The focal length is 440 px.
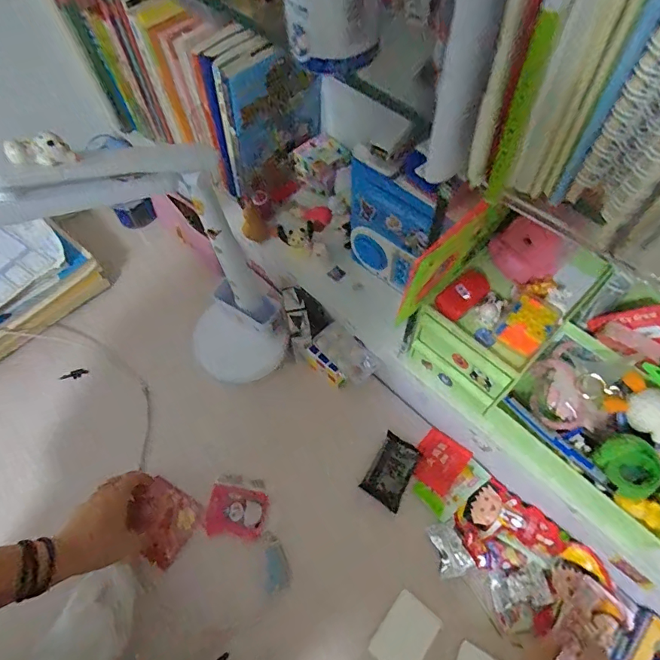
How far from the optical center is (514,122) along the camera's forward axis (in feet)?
0.633

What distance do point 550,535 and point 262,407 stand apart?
49.2cm

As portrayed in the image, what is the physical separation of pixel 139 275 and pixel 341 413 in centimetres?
44.6

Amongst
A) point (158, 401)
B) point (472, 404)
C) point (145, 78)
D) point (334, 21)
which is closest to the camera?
point (334, 21)

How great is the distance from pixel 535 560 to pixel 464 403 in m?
0.195

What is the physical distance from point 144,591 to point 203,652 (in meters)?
0.097

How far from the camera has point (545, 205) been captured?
229mm

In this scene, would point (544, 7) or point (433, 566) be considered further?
point (433, 566)

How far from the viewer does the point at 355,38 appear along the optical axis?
27.3cm

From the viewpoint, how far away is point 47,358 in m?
0.664

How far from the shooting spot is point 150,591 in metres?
0.516

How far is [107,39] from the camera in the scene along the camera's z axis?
0.585 metres

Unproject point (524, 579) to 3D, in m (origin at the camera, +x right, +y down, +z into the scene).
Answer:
(0.214, 0.275, 0.488)

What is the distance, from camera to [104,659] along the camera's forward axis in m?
0.482

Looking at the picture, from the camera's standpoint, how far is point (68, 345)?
67.4 centimetres

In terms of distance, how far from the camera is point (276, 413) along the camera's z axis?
2.709ft

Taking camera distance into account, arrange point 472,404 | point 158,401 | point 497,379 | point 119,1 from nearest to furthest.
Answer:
point 497,379 → point 472,404 → point 119,1 → point 158,401

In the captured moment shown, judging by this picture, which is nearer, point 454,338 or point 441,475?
point 454,338

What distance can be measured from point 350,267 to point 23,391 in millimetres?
514

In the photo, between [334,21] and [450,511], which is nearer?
[334,21]

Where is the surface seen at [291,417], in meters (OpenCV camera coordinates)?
(-0.072, 0.164, 0.835)

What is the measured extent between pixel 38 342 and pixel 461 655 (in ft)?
2.258

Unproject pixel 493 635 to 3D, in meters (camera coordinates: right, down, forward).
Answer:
(0.177, 0.331, 0.480)
